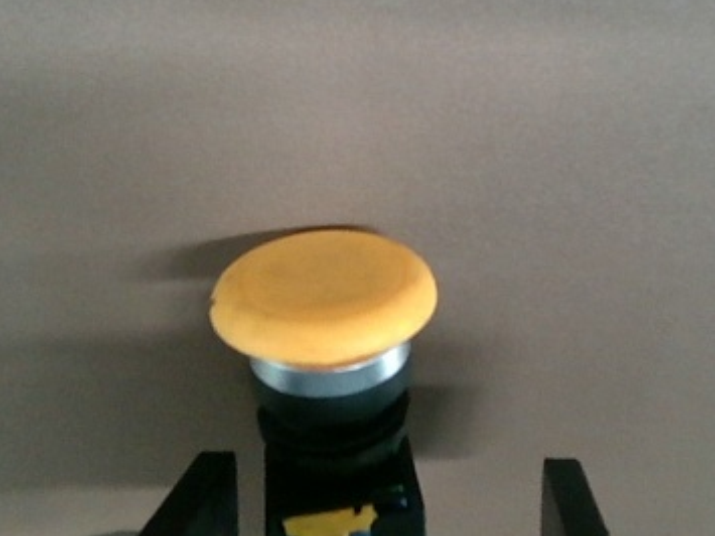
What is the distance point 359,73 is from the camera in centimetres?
13.7

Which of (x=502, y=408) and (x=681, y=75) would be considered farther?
(x=502, y=408)

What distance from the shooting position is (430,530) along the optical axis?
194mm

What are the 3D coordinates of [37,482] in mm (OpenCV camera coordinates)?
(-67, 45, 173)

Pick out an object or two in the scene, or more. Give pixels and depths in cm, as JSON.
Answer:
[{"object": "button", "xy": [333, 402], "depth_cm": 13.1}]

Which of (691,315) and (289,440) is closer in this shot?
(289,440)

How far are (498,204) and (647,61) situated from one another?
0.039 meters

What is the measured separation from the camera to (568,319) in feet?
0.550

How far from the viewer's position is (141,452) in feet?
0.565

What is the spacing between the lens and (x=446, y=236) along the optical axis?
0.155 meters

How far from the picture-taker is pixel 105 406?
0.166m

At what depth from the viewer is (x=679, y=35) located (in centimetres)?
13.9

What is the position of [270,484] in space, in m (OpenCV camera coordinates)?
(-0.015, 0.039, 0.145)

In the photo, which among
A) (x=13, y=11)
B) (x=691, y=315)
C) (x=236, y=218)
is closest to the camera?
(x=13, y=11)

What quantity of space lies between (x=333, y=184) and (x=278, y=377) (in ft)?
0.125

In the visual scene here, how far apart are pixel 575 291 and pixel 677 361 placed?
3.5 cm

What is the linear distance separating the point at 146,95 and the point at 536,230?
0.078 meters

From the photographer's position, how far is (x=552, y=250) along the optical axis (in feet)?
0.521
